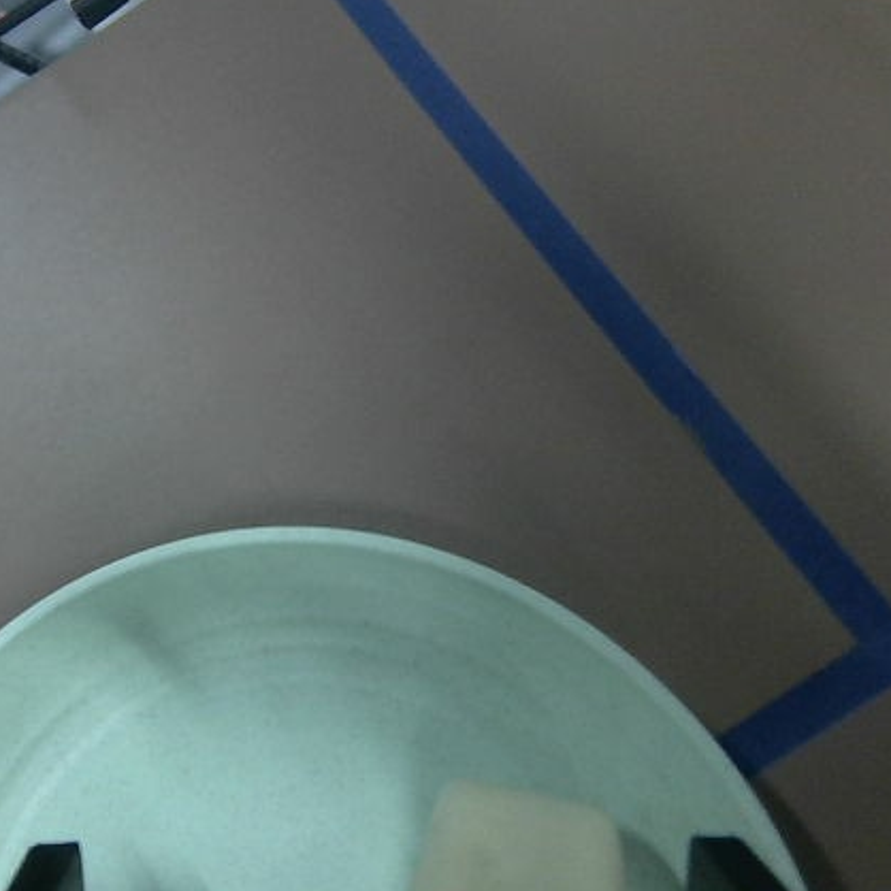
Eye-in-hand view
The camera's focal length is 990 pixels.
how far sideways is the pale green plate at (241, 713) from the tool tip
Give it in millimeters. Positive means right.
-26
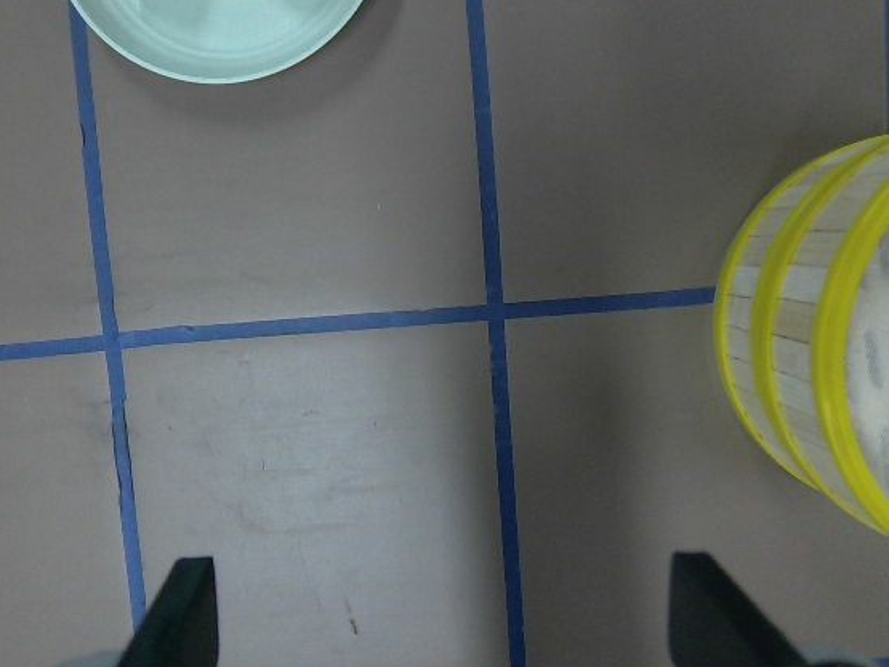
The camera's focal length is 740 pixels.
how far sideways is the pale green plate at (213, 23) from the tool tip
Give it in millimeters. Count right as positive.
-113
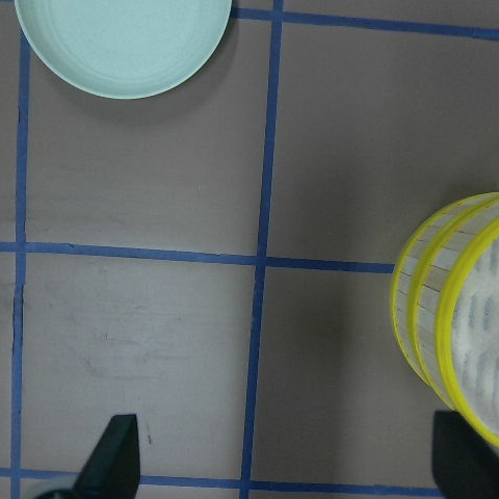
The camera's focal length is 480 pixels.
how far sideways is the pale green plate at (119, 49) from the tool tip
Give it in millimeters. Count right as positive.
-134
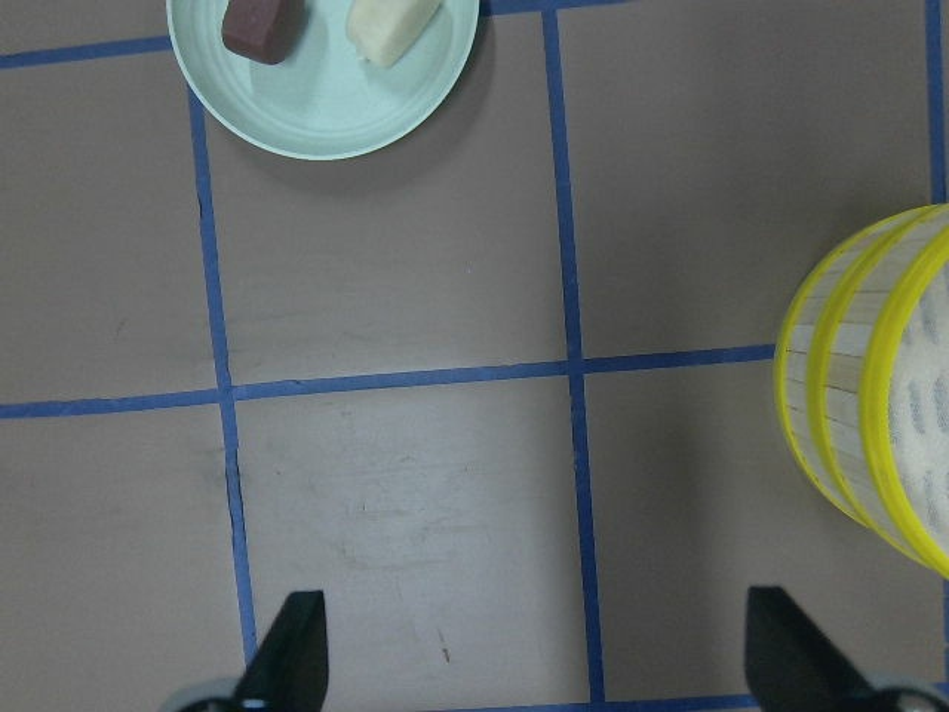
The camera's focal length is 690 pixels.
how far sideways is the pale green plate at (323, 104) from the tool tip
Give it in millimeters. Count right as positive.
-115
